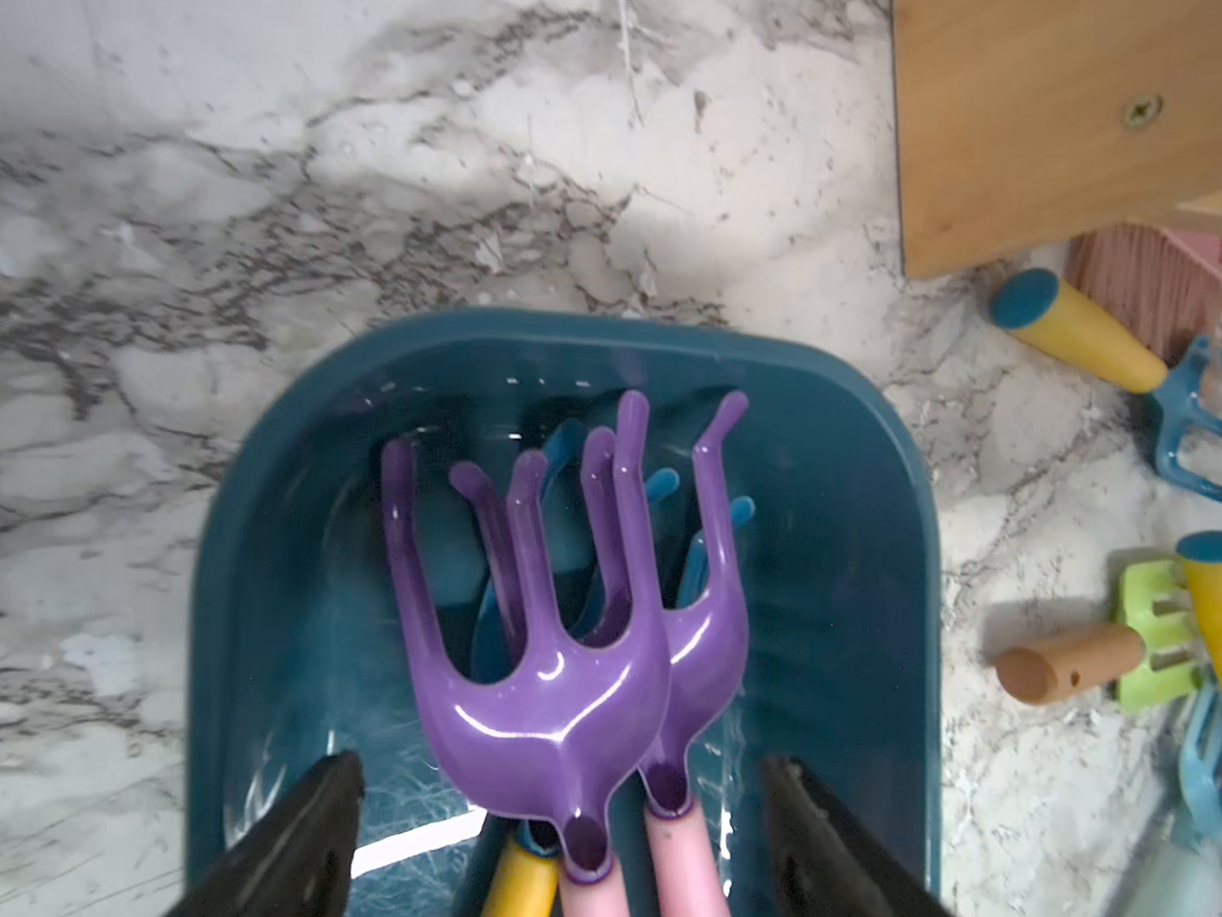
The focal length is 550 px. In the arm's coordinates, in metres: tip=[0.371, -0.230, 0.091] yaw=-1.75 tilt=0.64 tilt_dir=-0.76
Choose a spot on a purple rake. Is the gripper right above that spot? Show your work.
Purple rake: pixel (546, 702)
Spot straight below the gripper: (500, 712)
Offset right in the image: about 0.011 m
Offset up in the image: about 0.002 m
Image right, in the arm's axes = (cos(yaw), sin(yaw)) = (cos(-1.75), sin(-1.75)) = (-0.178, -0.984)
Image up, in the arm's axes = (-sin(yaw), cos(yaw)) = (0.984, -0.178)
Move = offset right * image right + offset up * image up = 0.011 * (-0.178, -0.984) + 0.002 * (0.984, -0.178) = (0.000, -0.011) m
Goal = tip + move = (0.371, -0.230) + (0.000, -0.011) = (0.371, -0.241) m
Distance to move = sqrt(0.000^2 + (-0.011)^2) = 0.011 m
Lined up (within 0.02 m)? 0.011 < 0.02, so yes
